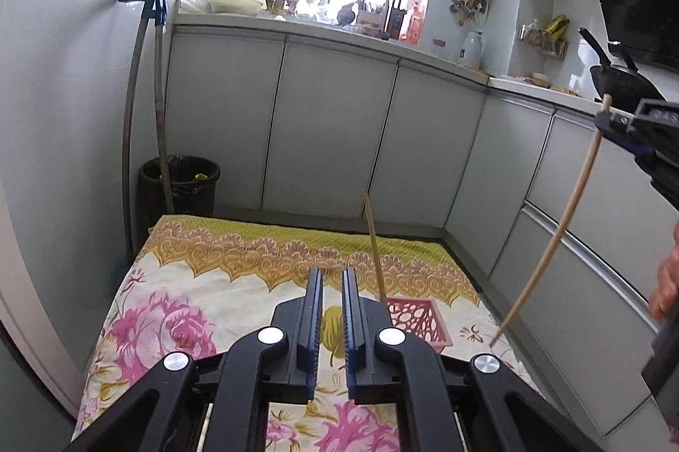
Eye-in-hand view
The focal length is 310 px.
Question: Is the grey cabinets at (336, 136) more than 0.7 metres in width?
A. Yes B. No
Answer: B. No

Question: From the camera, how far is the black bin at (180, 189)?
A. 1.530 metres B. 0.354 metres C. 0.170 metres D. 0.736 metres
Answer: D. 0.736 metres

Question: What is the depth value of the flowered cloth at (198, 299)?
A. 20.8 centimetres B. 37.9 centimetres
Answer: B. 37.9 centimetres

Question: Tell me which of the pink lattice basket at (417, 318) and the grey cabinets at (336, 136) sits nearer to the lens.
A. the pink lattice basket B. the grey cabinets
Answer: A. the pink lattice basket

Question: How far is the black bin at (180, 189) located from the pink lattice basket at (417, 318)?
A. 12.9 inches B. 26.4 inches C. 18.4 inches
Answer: B. 26.4 inches

